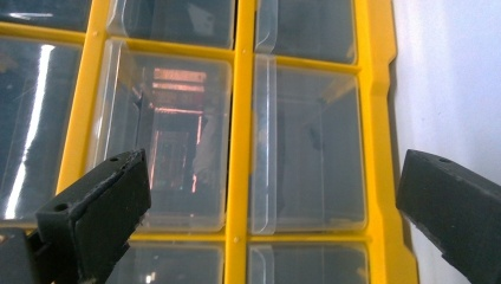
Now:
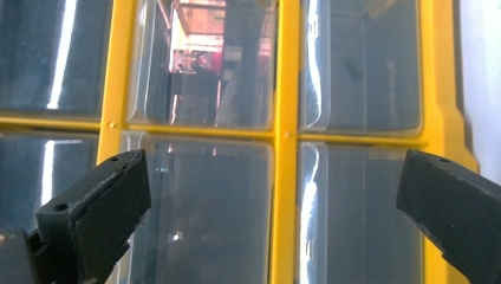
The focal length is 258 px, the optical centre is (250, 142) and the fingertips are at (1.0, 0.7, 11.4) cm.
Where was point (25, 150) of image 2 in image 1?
out of view
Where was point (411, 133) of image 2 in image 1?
[359, 225]
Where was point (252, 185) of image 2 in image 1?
out of view
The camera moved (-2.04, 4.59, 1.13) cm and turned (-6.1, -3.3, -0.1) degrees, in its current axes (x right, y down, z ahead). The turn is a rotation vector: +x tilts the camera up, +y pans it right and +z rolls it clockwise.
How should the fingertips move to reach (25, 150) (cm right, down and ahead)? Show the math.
In image 1: out of view, so can't triangulate
Estimated depth ≈ 14.4 cm
Right of the camera ≈ -12.7 cm
Down from the camera ≈ 0.5 cm
From the fingertips = (right, down, depth) - fingertips = (-12.7, 0.5, 14.4) - (1.0, 0.7, 11.4) = (-13.7, -0.2, 3.0) cm
Between the fingers? no
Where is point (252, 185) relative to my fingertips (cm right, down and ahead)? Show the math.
In image 1: out of view, so can't triangulate
Estimated depth ≈ 14.9 cm
Right of the camera = (x - centre x) × depth / focal length = (252 - 250) × 14.9 / 258 = 0.1 cm
Down from the camera = (y - centre y) × depth / focal length = (185 - 142) × 14.9 / 258 = 2.5 cm
From the fingertips = (right, down, depth) - fingertips = (0.1, 2.5, 14.9) - (1.0, 0.7, 11.4) = (-0.9, 1.8, 3.5) cm
Between the fingers? no
